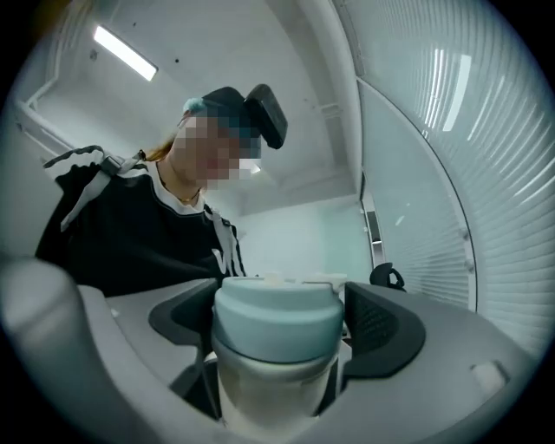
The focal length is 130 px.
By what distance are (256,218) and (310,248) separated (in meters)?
1.66

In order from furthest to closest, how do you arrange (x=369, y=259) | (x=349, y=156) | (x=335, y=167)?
(x=335, y=167) > (x=349, y=156) > (x=369, y=259)

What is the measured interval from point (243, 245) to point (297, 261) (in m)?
1.53

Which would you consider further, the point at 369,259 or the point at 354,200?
the point at 354,200

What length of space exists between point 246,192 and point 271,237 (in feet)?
5.99

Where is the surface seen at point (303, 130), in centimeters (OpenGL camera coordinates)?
(43.1, 161.7, -212.5)

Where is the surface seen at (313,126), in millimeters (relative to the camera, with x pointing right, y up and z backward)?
(588, 1647, -2020)

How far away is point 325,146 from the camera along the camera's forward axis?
2422 millimetres

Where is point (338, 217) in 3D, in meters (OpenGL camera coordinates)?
(1.117, 0.032, -2.403)

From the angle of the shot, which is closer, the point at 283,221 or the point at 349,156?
the point at 349,156

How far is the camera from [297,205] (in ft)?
9.70

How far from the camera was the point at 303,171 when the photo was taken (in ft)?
10.29

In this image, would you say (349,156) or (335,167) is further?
(335,167)

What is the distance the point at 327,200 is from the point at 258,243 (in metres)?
1.84

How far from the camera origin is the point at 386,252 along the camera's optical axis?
106.0 centimetres

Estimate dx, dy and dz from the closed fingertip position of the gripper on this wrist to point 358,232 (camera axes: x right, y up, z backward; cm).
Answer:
(139.3, -19.4, -202.3)

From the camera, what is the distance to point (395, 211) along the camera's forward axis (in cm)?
77.4

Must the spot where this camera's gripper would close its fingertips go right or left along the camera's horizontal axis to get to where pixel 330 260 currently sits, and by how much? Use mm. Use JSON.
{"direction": "right", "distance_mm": 904}

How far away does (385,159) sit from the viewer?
0.78 m

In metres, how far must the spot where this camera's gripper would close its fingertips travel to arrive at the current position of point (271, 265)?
2.81

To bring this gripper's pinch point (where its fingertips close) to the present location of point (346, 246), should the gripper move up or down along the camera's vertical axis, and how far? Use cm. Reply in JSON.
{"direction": "down", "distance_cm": 43.7}

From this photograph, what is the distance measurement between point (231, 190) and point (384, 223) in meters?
3.72

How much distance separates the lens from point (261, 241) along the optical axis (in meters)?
3.09

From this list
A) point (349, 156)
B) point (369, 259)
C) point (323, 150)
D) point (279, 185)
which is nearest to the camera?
point (369, 259)

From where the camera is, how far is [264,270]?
279.2 cm

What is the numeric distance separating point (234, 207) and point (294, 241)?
213.6 centimetres

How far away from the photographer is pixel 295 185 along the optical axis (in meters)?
3.20
